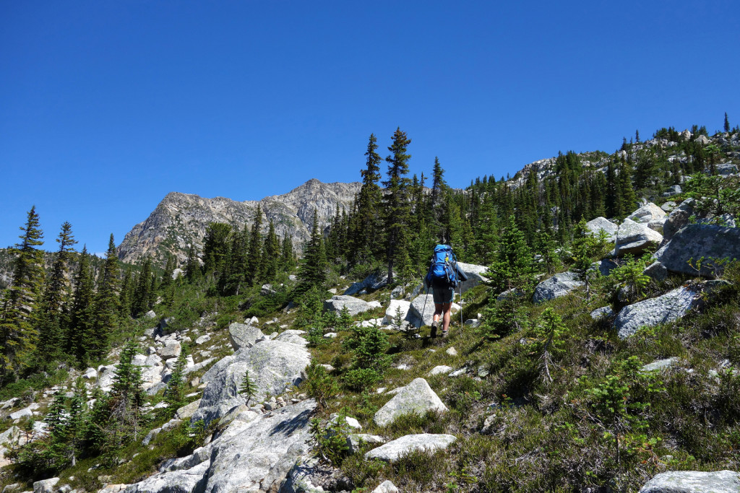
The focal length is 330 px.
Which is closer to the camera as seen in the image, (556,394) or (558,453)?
(558,453)

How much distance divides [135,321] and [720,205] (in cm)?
6674

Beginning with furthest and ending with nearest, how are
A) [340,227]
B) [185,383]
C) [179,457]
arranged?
[340,227] → [185,383] → [179,457]

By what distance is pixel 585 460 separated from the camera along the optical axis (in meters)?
3.36

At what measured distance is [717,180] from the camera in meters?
6.33

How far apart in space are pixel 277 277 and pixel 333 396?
40154 millimetres

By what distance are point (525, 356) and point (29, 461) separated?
17.8 metres

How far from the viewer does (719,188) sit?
636cm

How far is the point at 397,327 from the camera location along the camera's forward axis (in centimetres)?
1334

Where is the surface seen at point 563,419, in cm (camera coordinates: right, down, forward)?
(251, 224, 427)

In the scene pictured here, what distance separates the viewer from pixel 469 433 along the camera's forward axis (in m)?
4.89

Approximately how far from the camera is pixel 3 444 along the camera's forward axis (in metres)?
16.0

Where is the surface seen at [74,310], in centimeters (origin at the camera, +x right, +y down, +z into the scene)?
(-3923, 853, 4362)

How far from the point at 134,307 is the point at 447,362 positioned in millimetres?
82412

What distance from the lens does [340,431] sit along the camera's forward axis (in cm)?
483

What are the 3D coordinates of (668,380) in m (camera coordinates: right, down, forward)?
(3.68, 1.65, 4.06)

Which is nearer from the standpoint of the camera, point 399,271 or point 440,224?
point 399,271

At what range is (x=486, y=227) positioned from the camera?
122ft

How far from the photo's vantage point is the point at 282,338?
1688cm

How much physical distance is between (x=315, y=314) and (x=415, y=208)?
1591 inches

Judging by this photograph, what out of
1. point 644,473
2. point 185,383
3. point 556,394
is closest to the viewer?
point 644,473

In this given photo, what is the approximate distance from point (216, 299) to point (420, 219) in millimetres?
33454

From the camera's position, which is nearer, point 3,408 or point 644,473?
point 644,473
